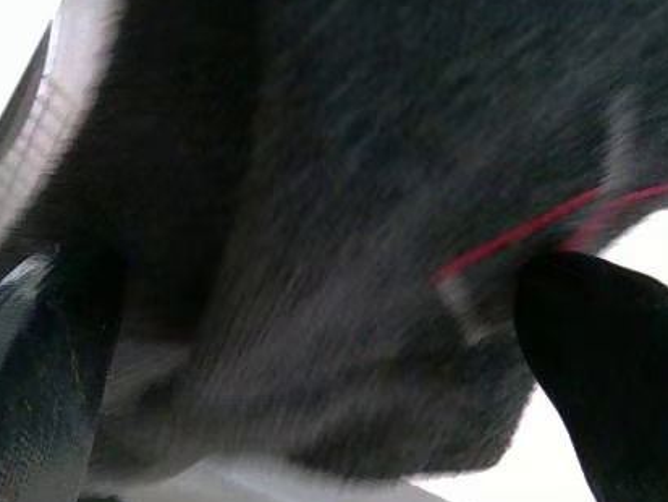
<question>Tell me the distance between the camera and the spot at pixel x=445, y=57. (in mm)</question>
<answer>70mm.</answer>
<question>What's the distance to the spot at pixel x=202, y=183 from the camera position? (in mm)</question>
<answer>82mm.</answer>
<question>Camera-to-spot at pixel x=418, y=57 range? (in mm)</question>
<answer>70mm.</answer>
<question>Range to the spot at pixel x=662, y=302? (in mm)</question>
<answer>80mm.</answer>
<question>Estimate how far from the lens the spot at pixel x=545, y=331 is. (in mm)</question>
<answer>91mm.</answer>
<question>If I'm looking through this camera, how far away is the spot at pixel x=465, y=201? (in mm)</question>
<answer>84mm.</answer>
